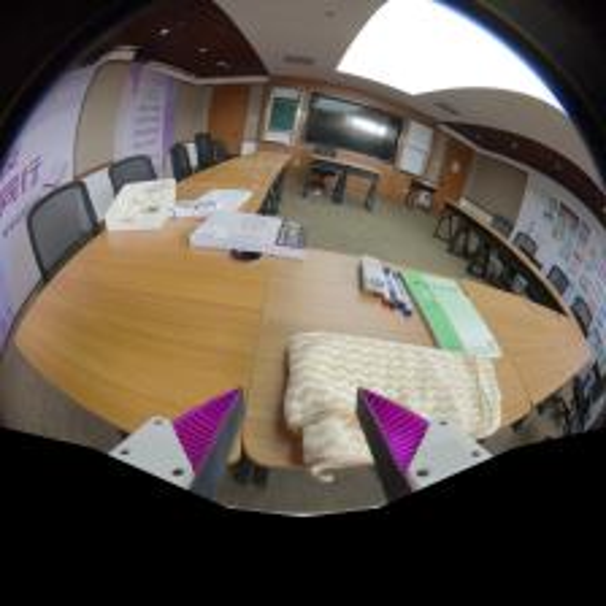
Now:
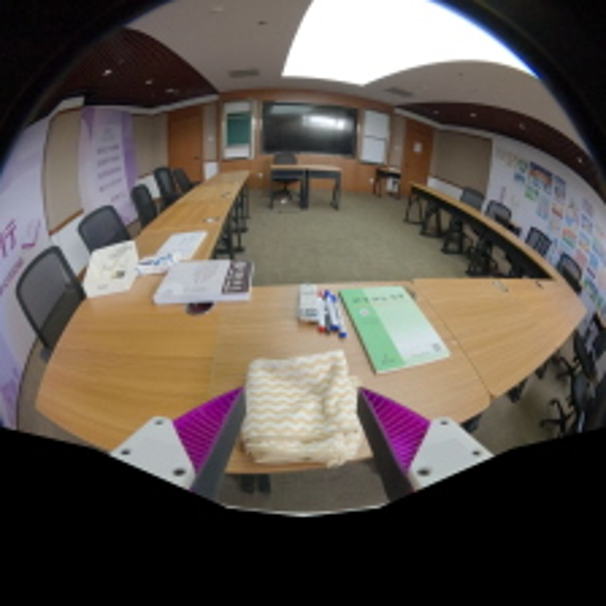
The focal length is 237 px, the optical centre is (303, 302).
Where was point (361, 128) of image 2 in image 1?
[404, 137]
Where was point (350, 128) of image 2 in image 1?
[392, 135]
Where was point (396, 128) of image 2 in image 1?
[437, 144]
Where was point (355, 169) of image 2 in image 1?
[392, 175]
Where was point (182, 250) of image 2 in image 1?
[225, 202]
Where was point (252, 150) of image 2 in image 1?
[294, 137]
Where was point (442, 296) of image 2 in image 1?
[488, 301]
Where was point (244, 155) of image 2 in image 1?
[285, 141]
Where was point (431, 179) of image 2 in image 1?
[463, 201]
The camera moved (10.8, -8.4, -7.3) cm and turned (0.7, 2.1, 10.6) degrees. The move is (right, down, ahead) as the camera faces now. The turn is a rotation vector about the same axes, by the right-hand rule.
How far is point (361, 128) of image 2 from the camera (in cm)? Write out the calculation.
Same point in image 1: (404, 137)
Lens distortion: too large to triangulate
Depth ~ 450.3 cm
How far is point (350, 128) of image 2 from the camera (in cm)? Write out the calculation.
Same point in image 1: (392, 135)
Lens distortion: too large to triangulate
Depth ~ 449.3 cm
